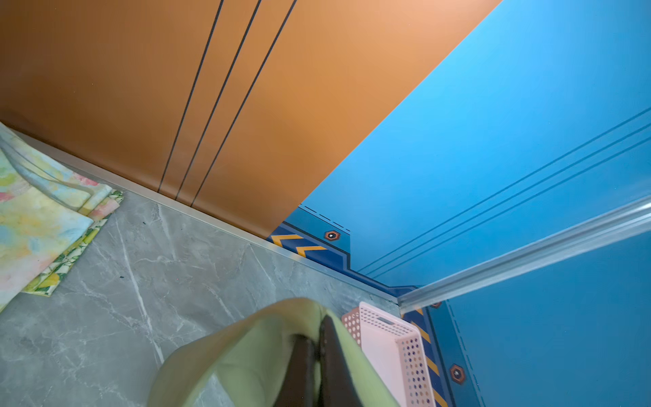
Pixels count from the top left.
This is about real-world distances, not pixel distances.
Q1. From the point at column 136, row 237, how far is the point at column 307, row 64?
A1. Best guess: 42.4 centimeters.

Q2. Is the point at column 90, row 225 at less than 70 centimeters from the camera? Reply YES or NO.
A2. YES

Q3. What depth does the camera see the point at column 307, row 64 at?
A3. That's 33.6 centimeters.

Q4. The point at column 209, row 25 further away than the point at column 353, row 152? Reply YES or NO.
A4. NO

